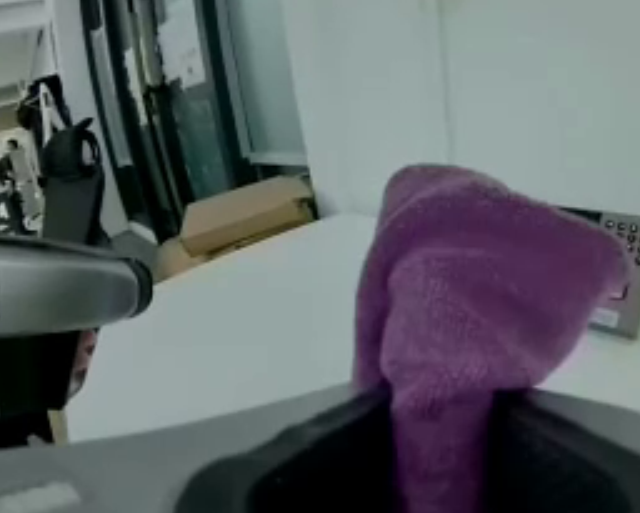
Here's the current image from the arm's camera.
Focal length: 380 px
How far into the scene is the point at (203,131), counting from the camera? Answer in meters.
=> 2.02 m
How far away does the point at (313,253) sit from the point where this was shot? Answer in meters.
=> 0.70 m
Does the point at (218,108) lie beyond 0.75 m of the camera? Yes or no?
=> Yes
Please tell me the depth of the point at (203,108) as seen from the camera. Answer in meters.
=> 1.92 m
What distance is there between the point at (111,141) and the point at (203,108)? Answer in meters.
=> 2.42 m
